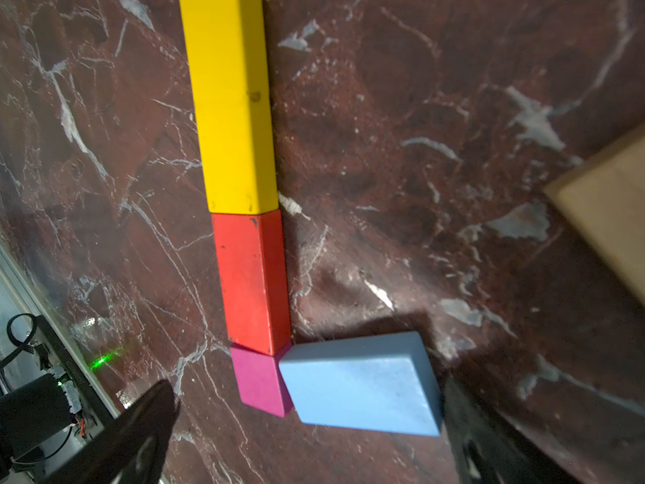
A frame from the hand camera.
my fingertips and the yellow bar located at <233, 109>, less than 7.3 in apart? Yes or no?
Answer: yes
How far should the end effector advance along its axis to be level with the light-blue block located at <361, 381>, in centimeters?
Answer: about 0.6 cm
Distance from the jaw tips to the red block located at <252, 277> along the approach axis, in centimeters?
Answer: about 3.5 cm
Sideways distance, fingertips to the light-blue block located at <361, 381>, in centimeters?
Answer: right 2.0 cm
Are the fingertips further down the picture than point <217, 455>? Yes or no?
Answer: no
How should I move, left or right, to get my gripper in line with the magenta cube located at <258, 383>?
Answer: left
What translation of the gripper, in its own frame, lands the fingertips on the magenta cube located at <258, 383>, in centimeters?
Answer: left 2.4 cm, down 3.0 cm and forward 2.6 cm
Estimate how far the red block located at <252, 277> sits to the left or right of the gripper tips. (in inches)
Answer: left 0.9 in
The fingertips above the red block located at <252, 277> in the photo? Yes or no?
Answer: no
